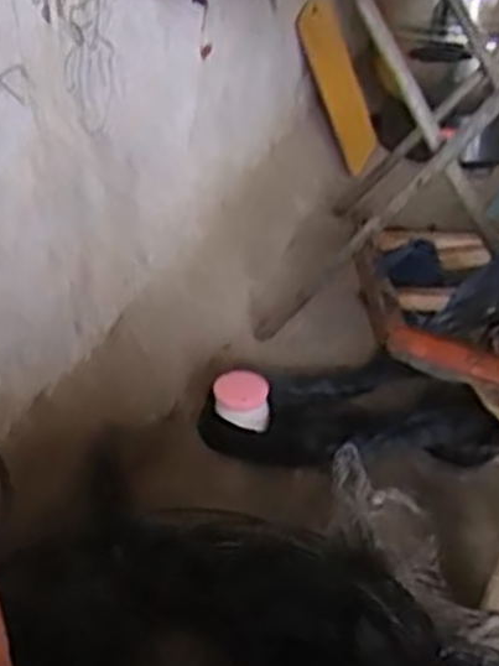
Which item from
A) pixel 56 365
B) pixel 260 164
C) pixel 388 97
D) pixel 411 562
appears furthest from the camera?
pixel 388 97

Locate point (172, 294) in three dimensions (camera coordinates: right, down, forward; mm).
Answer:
(-97, -49, 1179)

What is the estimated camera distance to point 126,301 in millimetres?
1052

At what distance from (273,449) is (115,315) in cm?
22.7

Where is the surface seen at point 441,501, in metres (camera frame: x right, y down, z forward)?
(0.187, 0.167, 0.947)

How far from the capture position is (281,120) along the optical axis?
156.3 centimetres

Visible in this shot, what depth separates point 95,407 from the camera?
3.249 ft

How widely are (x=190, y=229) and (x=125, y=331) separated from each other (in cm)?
22.4

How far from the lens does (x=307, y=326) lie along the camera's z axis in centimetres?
121.8

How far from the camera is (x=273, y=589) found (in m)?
0.755

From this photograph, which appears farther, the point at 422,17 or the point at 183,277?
the point at 422,17

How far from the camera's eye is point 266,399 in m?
1.035

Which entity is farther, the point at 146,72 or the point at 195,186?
the point at 195,186

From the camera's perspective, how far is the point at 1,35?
29.75 inches

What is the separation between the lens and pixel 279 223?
4.772ft

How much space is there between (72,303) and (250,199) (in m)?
0.578

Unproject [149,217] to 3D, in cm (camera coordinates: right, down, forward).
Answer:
(-11.6, -13.2, 107.4)

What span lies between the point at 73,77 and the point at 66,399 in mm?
317

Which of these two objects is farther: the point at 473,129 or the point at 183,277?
the point at 183,277

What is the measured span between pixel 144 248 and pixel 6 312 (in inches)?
11.22

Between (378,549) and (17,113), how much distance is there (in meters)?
0.485

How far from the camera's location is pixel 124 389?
3.405ft

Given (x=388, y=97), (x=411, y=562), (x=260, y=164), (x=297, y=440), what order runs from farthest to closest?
1. (x=388, y=97)
2. (x=260, y=164)
3. (x=297, y=440)
4. (x=411, y=562)
